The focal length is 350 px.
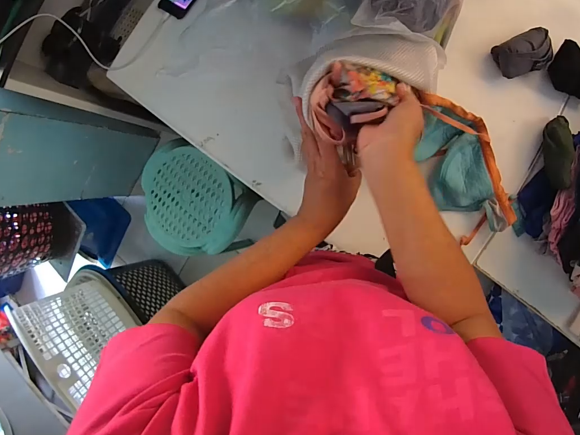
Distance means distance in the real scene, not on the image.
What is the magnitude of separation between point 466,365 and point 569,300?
491 mm

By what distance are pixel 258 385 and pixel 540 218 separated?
521 mm

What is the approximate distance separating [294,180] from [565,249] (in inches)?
18.59

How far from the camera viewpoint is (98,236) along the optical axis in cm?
158.1

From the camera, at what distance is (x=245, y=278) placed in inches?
15.17

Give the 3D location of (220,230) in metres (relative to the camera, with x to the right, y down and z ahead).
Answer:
(-0.183, 0.037, 0.908)

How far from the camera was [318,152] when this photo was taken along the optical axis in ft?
1.343

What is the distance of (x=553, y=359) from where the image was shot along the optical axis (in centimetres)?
79.0

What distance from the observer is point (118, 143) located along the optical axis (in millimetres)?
1277

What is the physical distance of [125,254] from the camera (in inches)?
61.82

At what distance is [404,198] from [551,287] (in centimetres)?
42.3

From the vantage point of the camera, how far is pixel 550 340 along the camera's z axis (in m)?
0.765

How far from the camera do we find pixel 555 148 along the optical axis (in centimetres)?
43.0

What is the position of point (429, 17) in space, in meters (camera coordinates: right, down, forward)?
(0.169, -0.241, 0.346)

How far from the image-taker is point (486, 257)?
52.0 centimetres

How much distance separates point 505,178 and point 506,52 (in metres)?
0.212

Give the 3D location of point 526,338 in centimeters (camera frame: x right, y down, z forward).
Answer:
(69.2, 38.1, 81.4)
